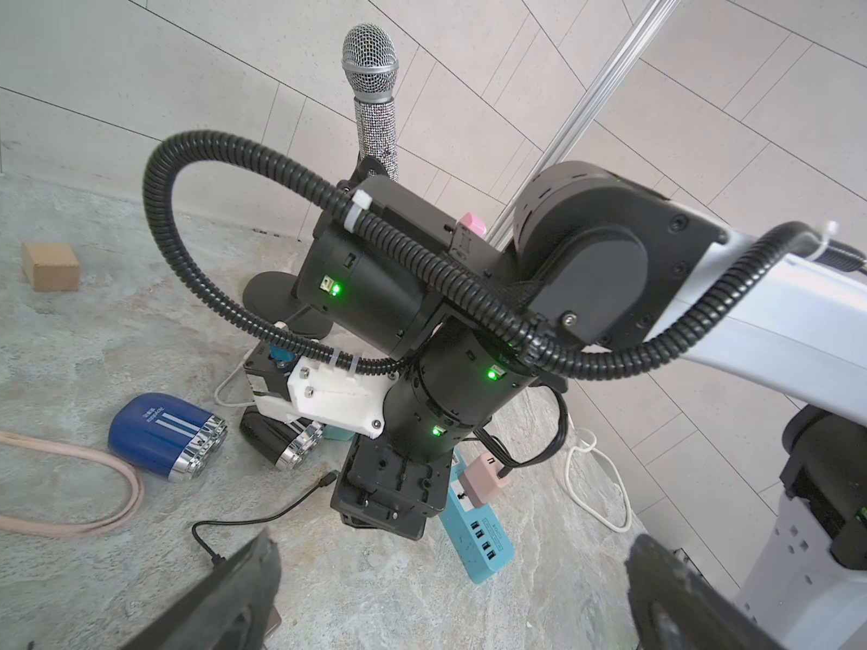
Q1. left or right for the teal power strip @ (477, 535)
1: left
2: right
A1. 2

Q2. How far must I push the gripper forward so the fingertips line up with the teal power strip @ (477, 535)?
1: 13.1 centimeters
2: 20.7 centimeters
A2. 2

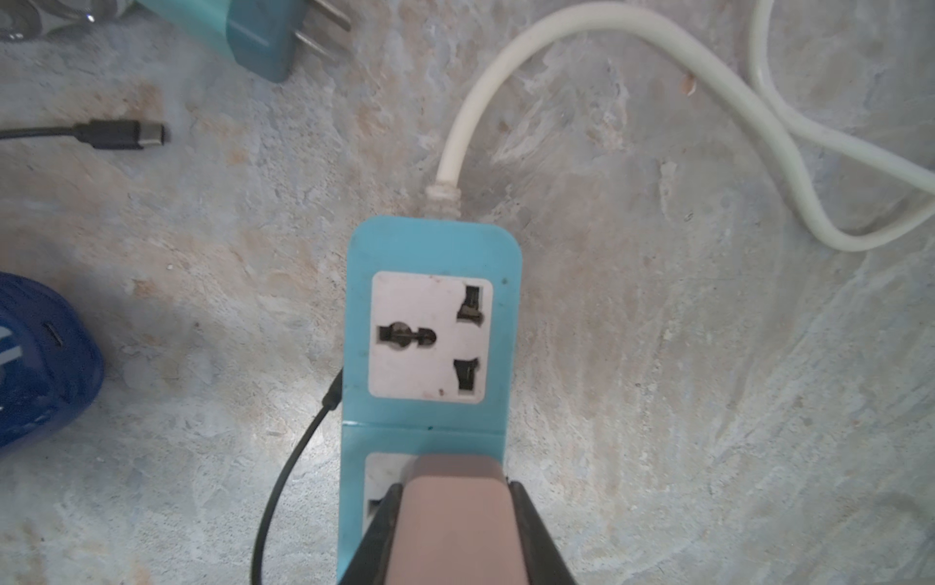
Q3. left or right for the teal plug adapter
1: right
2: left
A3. 2

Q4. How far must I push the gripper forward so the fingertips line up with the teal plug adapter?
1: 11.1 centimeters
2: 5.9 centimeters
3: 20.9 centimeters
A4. 2

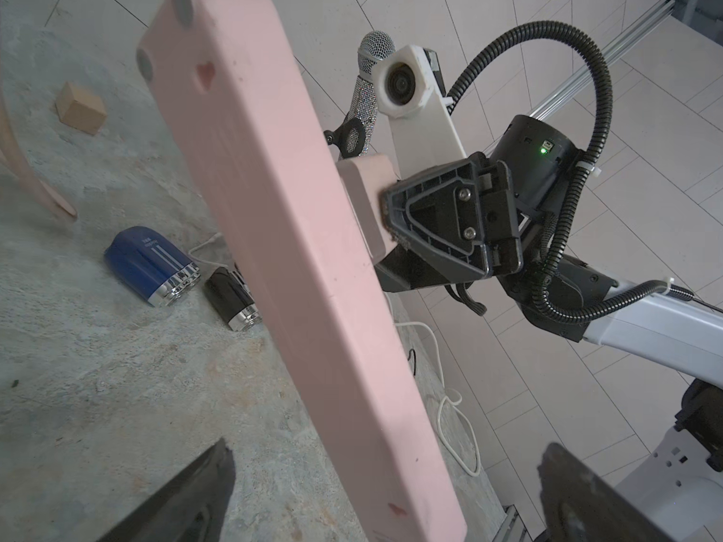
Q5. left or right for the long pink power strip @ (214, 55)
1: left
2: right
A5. 1

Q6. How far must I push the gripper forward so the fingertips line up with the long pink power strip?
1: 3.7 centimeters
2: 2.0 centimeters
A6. 1

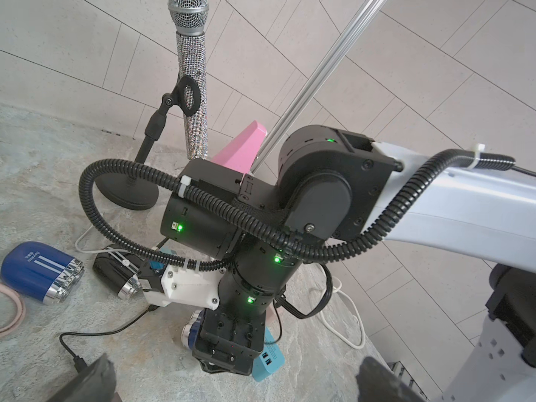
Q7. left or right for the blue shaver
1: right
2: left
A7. 2

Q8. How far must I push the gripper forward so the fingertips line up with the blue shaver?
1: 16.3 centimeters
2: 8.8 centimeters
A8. 1

